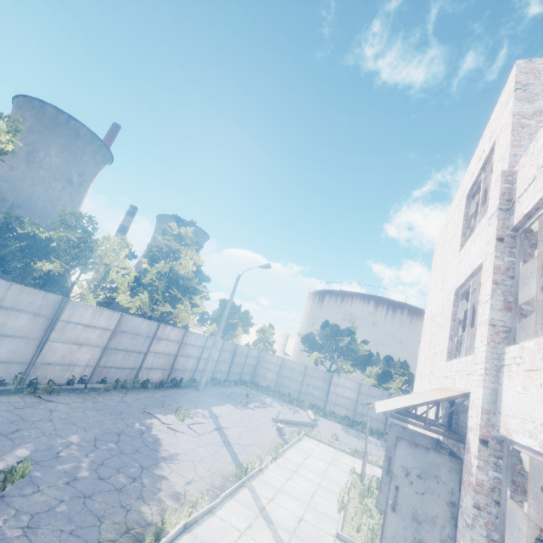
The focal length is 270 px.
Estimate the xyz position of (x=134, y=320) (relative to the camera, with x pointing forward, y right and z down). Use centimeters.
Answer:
(1505, -759, 270)

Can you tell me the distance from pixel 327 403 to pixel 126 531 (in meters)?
25.7

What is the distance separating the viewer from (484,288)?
5.24 metres

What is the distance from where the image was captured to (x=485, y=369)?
4480 mm

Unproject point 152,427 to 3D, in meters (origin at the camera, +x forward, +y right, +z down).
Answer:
(10.91, -4.79, 6.25)

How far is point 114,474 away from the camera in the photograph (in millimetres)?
7207

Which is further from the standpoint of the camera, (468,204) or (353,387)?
(353,387)

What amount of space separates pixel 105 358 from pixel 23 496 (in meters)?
9.04

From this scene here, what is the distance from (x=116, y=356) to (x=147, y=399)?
2.79 m

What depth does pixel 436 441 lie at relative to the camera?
7.24m

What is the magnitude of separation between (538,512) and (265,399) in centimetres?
2180

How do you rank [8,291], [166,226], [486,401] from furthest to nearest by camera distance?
[166,226], [8,291], [486,401]

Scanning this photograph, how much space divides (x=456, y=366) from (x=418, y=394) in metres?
1.20

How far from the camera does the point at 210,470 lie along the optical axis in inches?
354

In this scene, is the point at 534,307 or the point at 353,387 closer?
the point at 534,307

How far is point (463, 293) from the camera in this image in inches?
331

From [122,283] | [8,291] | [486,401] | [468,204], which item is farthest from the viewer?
[122,283]

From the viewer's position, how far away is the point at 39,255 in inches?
578

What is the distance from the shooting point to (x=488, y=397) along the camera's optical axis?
4348 mm

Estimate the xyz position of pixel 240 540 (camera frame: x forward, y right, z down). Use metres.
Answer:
(6.27, -0.72, 6.22)

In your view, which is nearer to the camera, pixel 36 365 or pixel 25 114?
pixel 36 365

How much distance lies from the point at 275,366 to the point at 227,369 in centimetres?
712

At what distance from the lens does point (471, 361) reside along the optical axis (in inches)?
229
